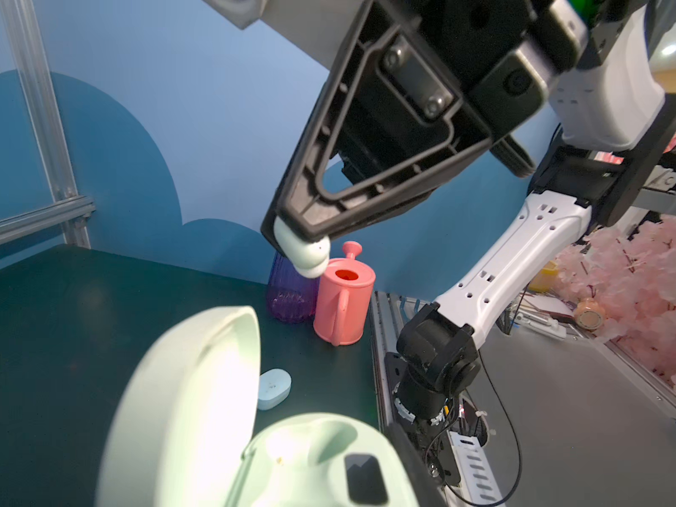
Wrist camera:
(1) Using depth, how far is the spot at (x=543, y=193) from the spot at (x=334, y=31)? Answer in a sentence.
Solution: The vector from the spot at (x=543, y=193) to the spot at (x=334, y=31) has a length of 13.8 in.
(2) Work out how far the spot at (x=35, y=452) is from the camera's viewpoint. Answer in a sentence.
Solution: From where the picture was taken, the spot at (x=35, y=452) is about 9.9 in away.
(3) Does the spot at (x=436, y=482) fall at a range of less than 5.3 in from the camera? (Y/N)
Solution: Y
(4) Which is closest to the camera between the spot at (x=471, y=354) and the spot at (x=95, y=225)? Answer in a sentence.
Solution: Between the spot at (x=471, y=354) and the spot at (x=95, y=225), the one closer to the camera is the spot at (x=471, y=354).
(5) Of the spot at (x=543, y=193) and the spot at (x=181, y=187), which sits deeper in the scene? Answer in a sentence.
Solution: Of the spot at (x=543, y=193) and the spot at (x=181, y=187), the camera is farther from the spot at (x=181, y=187).
